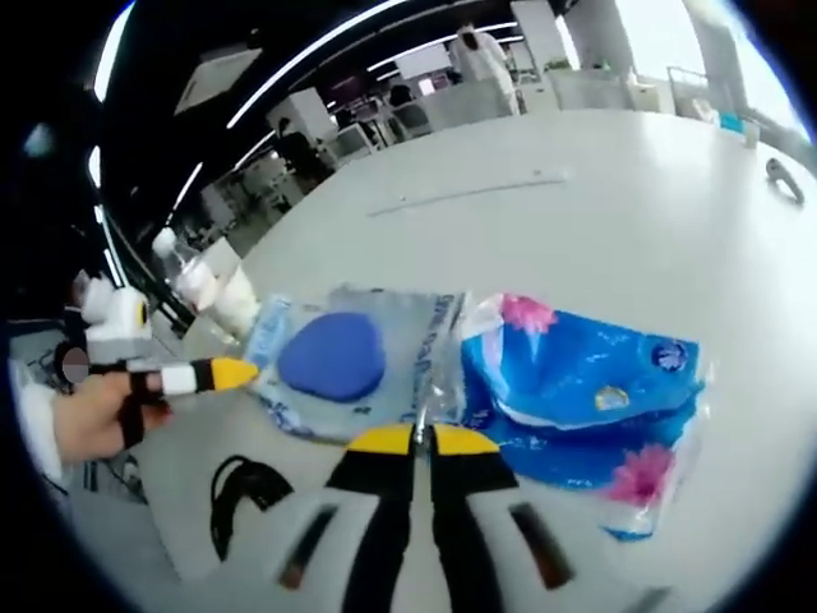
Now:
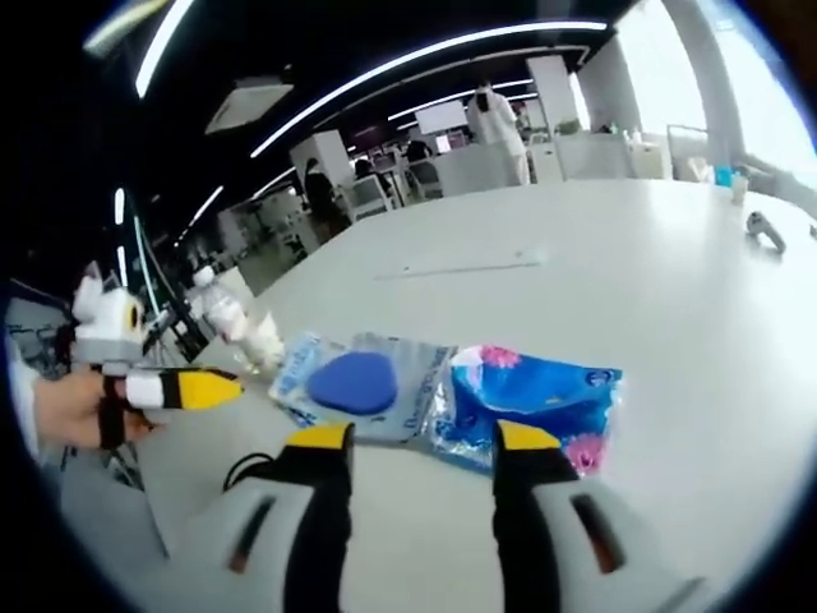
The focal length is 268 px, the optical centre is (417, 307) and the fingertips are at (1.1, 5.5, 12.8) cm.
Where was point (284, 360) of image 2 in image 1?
[252, 332]
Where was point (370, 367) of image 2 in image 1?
[350, 333]
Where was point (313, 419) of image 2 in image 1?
[283, 410]
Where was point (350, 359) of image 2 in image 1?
[326, 323]
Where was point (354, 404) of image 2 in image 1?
[331, 388]
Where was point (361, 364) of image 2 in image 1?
[339, 330]
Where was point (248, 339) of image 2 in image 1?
[215, 305]
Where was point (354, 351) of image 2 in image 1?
[331, 312]
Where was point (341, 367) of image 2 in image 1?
[315, 335]
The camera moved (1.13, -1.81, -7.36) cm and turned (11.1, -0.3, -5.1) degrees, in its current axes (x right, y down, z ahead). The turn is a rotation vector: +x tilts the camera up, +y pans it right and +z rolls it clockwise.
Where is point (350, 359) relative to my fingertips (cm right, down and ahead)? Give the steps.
Same point in image 1: (326, 323)
Lens distortion: too large to triangulate
Estimated depth ≈ 28.7 cm
Right of the camera ≈ -7.5 cm
Down from the camera ≈ 5.8 cm
From the fingertips = (right, down, depth) - fingertips = (-7.5, 5.8, 28.7) - (1.1, 5.5, 12.8) = (-8.6, 0.3, 15.9) cm
Between the fingers? no
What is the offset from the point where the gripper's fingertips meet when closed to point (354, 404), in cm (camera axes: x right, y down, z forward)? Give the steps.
Same point in image 1: (331, 388)
Lens distortion: too large to triangulate
Estimated depth ≈ 23.3 cm
Right of the camera ≈ -5.9 cm
Down from the camera ≈ 9.0 cm
From the fingertips = (right, down, depth) - fingertips = (-5.9, 9.0, 23.3) - (1.1, 5.5, 12.8) = (-7.0, 3.5, 10.5) cm
Between the fingers? no
